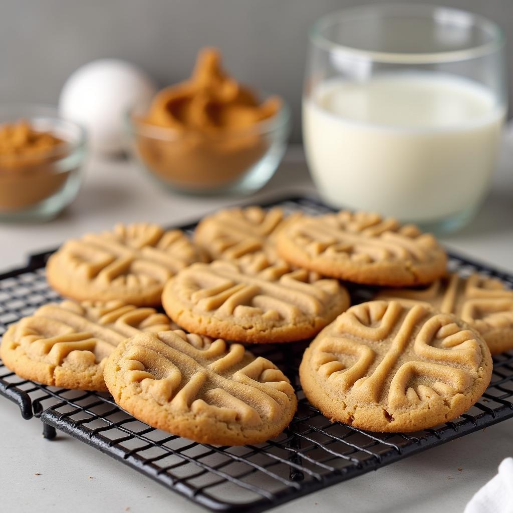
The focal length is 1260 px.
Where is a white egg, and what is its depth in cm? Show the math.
Position in the image: (105, 100)
Endpoints: (89, 147), (124, 61)
Size in the image = √((124 - 89)² + (147 - 61)²) = 93 px
Actual size ≈ 4.8 cm
Distance from the camera = focal length × actual size / size in the image = 1260 × 4.8 / 93 = 65.0 cm
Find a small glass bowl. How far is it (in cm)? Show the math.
Position in the image: (210, 154)
Endpoints: (131, 150), (282, 156)
Size in the image = √((282 - 131)² + (156 - 150)²) = 151 px
Actual size ≈ 7.2 cm
Distance from the camera = focal length × actual size / size in the image = 1260 × 7.2 / 151 = 60.1 cm
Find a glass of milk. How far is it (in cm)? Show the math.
Position in the image: (404, 111)
Endpoints: (393, 4), (418, 224)
Size in the image = √((418 - 393)² + (224 - 4)²) = 221 px
Actual size ≈ 9.9 cm
Distance from the camera = focal length × actual size / size in the image = 1260 × 9.9 / 221 = 56.4 cm
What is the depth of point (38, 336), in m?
0.45
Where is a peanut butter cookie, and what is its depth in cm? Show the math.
Position in the image: (200, 389)
Endpoints: (106, 365), (294, 412)
Size in the image = √((294 - 106)² + (412 - 365)²) = 194 px
Actual size ≈ 6.5 cm
Distance from the camera = focal length × actual size / size in the image = 1260 × 6.5 / 194 = 42.2 cm
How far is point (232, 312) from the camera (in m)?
0.45
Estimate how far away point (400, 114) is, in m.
0.56
